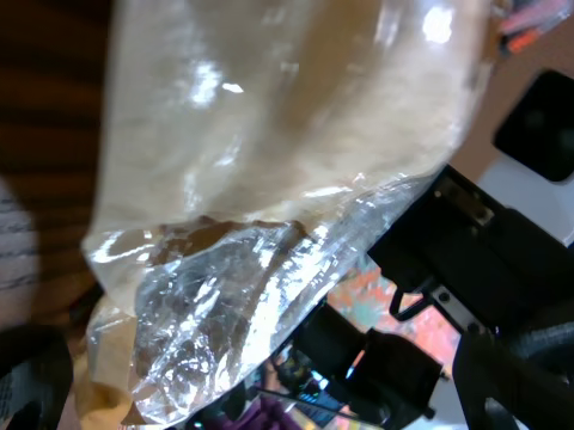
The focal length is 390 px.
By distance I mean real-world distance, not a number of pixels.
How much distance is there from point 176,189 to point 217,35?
30 mm

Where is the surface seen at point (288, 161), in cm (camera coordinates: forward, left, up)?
(8.8, 0.0, 1.2)

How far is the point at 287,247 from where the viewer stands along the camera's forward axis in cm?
10.7

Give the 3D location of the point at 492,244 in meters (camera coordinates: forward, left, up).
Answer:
(0.193, -0.098, -0.014)

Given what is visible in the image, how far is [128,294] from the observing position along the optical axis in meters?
0.085

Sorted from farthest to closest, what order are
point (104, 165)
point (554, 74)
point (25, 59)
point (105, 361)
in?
point (554, 74) > point (105, 361) > point (104, 165) > point (25, 59)

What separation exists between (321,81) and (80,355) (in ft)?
0.305

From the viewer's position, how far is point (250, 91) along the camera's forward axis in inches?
2.85

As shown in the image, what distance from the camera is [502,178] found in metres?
0.213

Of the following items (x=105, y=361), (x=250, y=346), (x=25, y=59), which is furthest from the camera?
(x=250, y=346)

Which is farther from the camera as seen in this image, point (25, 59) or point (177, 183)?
point (177, 183)

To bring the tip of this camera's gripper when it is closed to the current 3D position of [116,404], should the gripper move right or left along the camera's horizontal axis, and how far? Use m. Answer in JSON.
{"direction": "left", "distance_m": 0.036}

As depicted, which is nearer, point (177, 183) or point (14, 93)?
point (14, 93)

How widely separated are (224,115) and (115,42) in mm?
23

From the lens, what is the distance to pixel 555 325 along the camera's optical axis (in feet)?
0.457

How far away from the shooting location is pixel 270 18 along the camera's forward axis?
0.215 ft

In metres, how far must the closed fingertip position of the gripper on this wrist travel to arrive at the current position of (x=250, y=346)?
0.019

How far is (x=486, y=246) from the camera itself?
0.196 meters

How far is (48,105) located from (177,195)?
1.21 inches

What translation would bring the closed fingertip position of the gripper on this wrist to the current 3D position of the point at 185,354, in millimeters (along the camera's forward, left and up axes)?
(6, 19, -3)

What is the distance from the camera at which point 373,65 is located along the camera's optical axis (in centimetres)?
8.5

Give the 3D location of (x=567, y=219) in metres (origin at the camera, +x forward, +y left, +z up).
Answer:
(0.201, -0.139, -0.002)

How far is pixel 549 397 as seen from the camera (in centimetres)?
6.8

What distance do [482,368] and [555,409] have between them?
1.9 centimetres

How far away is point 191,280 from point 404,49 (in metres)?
0.073

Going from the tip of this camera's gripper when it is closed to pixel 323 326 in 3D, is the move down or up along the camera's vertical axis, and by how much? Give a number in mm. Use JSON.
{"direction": "down", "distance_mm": 83}

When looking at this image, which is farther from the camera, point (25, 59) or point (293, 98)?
point (293, 98)
